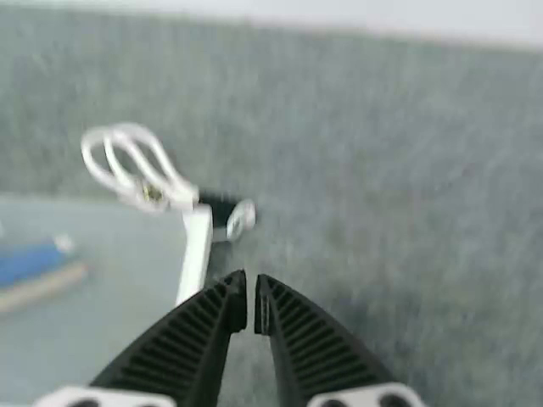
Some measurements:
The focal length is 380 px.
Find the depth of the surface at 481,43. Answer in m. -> 0.375 meters
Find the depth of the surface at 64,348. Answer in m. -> 0.203 meters
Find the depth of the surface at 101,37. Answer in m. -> 0.357 meters
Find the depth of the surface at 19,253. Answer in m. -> 0.229 meters
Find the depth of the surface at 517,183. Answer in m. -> 0.277 meters
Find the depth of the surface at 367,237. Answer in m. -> 0.248 meters
